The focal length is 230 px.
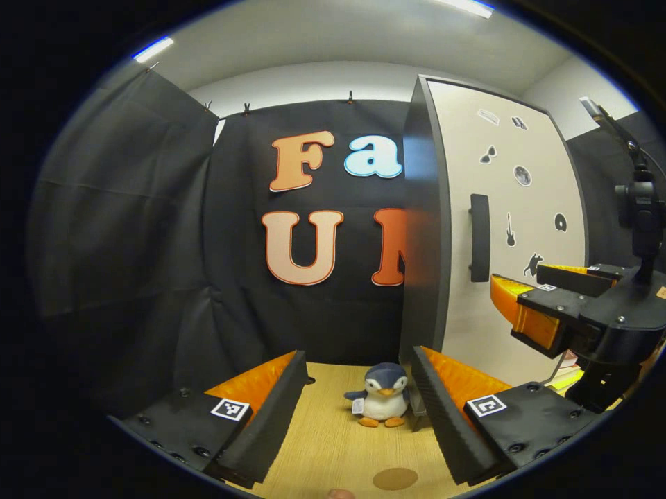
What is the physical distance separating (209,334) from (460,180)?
3.569 ft

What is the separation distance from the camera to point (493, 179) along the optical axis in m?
0.30

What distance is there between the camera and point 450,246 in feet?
1.09

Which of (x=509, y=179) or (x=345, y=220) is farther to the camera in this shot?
(x=345, y=220)

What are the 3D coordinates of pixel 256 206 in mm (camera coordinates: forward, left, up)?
(924, 342, 213)

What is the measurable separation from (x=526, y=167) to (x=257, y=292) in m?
1.02

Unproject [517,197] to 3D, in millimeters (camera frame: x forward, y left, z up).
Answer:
(290, -334, 110)

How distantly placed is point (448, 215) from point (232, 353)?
3.566 feet

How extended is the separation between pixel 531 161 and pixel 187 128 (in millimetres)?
1267

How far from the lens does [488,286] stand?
1.017 feet

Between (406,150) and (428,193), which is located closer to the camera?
(428,193)

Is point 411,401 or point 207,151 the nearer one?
point 411,401

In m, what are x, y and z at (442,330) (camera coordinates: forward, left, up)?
(0.329, -0.189, -0.163)

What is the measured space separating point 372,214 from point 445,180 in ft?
1.58

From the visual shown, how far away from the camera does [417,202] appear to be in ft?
1.69

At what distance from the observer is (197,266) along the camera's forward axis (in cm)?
83.8

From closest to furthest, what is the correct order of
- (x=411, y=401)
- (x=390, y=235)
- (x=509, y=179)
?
(x=509, y=179)
(x=411, y=401)
(x=390, y=235)

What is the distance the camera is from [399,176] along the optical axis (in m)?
0.84

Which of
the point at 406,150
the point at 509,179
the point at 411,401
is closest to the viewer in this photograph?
the point at 509,179

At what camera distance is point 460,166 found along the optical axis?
0.32m

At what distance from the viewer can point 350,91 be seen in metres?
0.91

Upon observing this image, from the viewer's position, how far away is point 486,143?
0.30m

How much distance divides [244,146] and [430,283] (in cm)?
107.4
